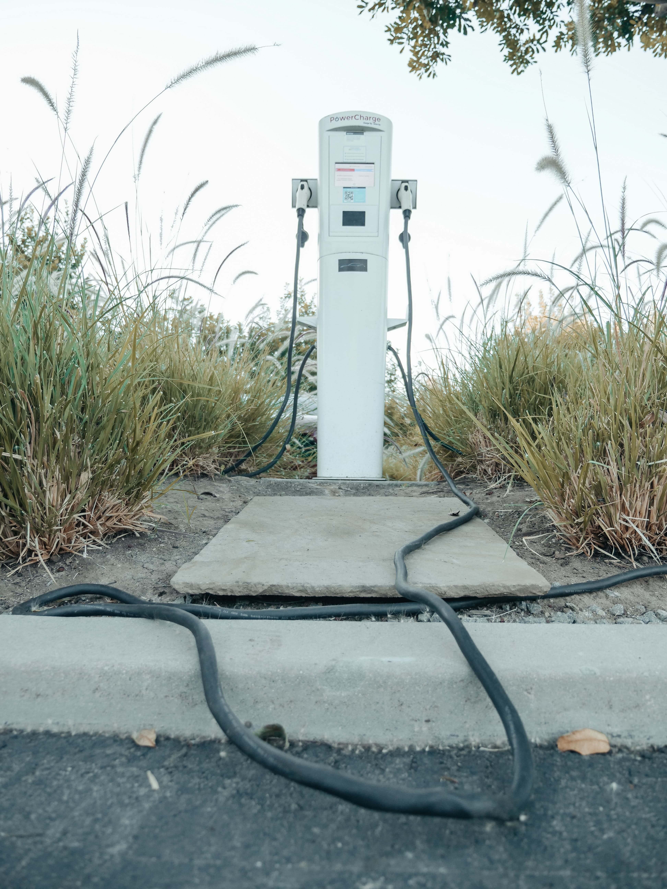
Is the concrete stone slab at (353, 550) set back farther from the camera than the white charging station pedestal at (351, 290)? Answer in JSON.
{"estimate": false}

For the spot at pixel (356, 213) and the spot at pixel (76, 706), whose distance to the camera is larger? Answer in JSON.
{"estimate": "spot at pixel (356, 213)"}

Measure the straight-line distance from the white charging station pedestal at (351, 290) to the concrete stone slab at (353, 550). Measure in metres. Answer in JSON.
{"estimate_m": 1.41}

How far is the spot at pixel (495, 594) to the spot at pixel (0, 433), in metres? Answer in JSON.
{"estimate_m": 1.19}

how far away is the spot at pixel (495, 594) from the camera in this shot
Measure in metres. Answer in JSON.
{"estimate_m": 1.64}

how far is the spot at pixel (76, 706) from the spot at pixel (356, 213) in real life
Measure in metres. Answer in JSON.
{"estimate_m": 2.20}

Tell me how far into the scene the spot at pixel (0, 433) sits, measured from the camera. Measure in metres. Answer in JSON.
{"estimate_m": 1.68}

